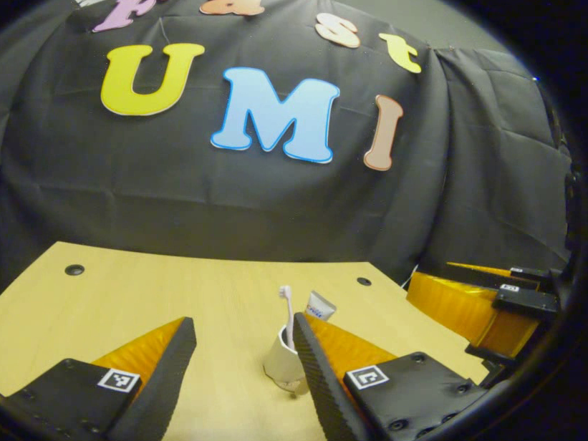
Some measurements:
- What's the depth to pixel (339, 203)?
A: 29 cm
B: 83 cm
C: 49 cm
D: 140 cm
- B: 83 cm
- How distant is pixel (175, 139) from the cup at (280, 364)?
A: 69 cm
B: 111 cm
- A: 69 cm
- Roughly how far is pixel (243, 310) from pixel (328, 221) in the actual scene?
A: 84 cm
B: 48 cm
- B: 48 cm
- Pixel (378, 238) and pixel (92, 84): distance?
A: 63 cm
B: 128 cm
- B: 128 cm
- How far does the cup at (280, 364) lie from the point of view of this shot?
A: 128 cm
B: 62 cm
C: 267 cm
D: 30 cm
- D: 30 cm
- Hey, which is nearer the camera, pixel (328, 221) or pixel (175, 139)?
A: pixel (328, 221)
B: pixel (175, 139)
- B: pixel (175, 139)
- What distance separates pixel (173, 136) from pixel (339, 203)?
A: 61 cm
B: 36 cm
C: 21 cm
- A: 61 cm
